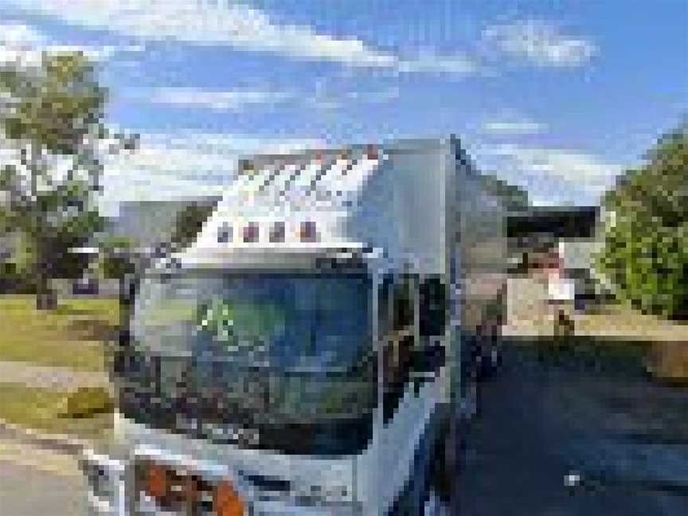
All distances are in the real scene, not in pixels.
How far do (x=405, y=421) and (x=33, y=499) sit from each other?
4.02m

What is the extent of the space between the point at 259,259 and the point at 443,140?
9.12ft

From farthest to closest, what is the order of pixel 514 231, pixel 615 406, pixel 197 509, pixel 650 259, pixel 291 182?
pixel 650 259, pixel 514 231, pixel 615 406, pixel 291 182, pixel 197 509

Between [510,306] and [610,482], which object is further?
[510,306]

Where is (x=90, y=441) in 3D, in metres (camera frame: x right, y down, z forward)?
(-2.89, 2.09, 8.96)

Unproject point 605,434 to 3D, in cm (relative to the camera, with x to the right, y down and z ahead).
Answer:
(348, 235, 1048)

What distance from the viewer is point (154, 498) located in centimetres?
479

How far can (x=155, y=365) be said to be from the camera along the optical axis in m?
4.99

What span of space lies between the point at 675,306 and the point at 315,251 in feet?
68.7

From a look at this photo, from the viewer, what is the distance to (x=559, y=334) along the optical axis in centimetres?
2003

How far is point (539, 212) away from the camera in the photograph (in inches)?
1215

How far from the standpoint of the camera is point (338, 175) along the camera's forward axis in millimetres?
5566

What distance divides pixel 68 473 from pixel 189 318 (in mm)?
4157

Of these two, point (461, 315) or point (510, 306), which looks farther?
point (510, 306)

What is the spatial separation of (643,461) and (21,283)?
2357 centimetres

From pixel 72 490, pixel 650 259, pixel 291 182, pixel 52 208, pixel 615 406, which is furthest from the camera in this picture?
pixel 650 259

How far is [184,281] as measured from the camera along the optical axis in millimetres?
5277

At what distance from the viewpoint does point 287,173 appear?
5816 millimetres

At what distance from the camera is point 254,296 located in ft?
16.6

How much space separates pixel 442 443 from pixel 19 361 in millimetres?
10551

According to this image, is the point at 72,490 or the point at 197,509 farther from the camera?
the point at 72,490

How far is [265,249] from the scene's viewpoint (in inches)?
201

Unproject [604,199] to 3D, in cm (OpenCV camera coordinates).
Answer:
(1031, -231, 3112)
